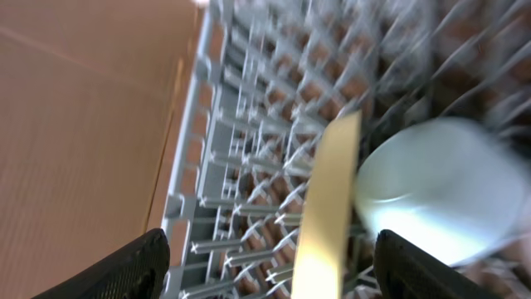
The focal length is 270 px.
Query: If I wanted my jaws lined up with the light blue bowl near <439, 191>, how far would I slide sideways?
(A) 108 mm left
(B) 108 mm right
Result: (B) 108 mm right
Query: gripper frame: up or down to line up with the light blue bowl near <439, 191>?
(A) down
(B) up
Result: (A) down
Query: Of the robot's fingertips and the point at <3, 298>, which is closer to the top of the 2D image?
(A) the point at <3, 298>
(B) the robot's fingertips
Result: (B) the robot's fingertips
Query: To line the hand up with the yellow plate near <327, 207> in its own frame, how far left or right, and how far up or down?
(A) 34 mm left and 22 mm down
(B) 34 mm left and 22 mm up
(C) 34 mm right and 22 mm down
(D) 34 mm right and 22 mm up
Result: (C) 34 mm right and 22 mm down
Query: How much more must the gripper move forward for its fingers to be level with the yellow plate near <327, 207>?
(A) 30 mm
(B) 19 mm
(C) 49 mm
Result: (C) 49 mm
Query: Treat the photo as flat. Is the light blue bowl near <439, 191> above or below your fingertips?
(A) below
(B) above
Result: (B) above
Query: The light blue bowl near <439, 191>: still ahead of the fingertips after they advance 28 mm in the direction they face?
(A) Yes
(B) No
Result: (A) Yes
